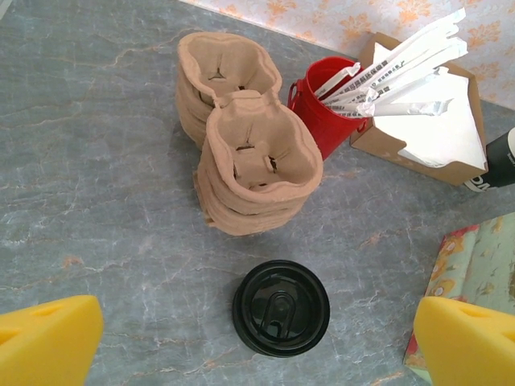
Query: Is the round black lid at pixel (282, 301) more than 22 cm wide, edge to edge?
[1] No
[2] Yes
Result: [1]
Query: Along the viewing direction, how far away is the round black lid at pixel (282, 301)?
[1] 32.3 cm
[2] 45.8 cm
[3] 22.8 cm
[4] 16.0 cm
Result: [1]
